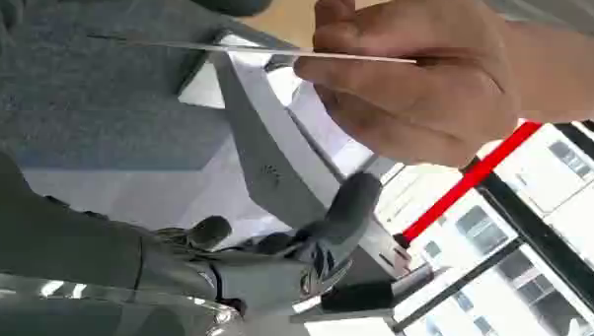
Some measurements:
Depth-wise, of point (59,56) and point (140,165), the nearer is point (59,56).
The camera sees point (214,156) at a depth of 2.08 m.
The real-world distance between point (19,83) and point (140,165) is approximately 0.67 m.
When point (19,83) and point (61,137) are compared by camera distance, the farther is point (61,137).
